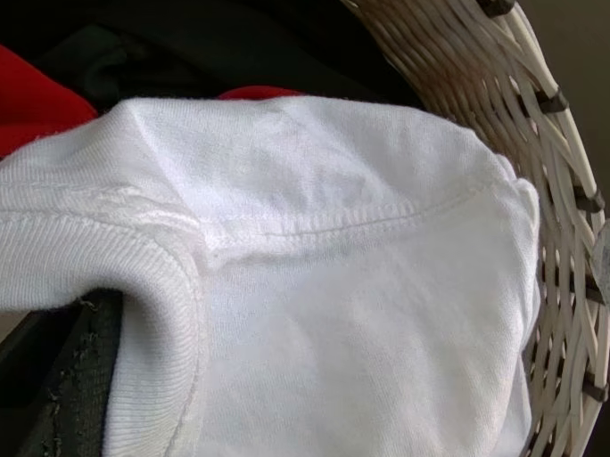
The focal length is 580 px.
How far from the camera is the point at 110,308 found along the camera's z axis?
0.304 feet

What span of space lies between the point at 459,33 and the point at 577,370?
0.447 feet

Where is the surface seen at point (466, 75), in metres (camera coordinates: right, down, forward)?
(0.060, -0.057, 0.217)

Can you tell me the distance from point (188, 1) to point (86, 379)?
14.3 centimetres

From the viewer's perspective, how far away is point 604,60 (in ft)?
1.233

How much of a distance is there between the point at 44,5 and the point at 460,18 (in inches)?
5.01

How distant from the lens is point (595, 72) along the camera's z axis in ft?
1.275

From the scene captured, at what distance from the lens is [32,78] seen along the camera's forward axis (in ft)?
0.522

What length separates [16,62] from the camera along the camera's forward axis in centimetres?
15.8

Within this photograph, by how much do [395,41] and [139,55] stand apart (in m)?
0.104

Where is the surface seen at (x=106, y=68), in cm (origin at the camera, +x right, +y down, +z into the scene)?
(-5.8, -4.7, 17.6)

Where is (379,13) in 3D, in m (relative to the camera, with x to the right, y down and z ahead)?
(0.029, -0.081, 0.225)

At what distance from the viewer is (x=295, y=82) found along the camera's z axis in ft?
0.686

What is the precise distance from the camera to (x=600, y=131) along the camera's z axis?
41.6 centimetres

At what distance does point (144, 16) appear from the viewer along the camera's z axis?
18.1 cm

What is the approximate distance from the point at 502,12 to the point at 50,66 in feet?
0.442

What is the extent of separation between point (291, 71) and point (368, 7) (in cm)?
4.4

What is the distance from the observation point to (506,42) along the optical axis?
7.28 inches
